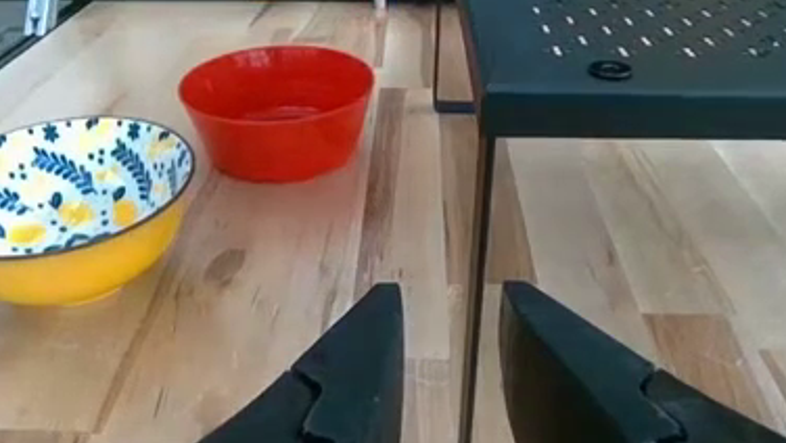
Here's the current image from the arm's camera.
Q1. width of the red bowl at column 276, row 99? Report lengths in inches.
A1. 3.9 in.

